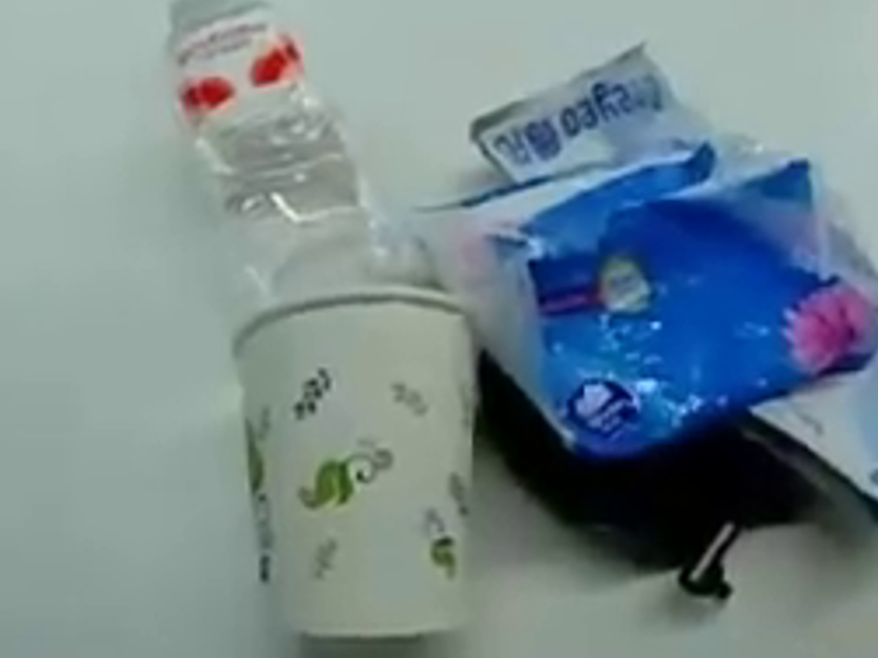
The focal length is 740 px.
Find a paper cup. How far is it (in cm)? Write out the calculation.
Location: (358, 376)
Edge pixels: (356, 292), (356, 635)
Size in the image = 635 - 292 = 343 px
Real size ~ 8.1 cm
Distance = focal length * real size / size in the image = 740 * 8.1 / 343 = 17.5 cm
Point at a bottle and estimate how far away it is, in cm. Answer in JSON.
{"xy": [302, 218], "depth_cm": 27.2}
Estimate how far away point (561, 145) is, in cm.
28.3
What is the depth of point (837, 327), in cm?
22.7
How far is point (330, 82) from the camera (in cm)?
31.6
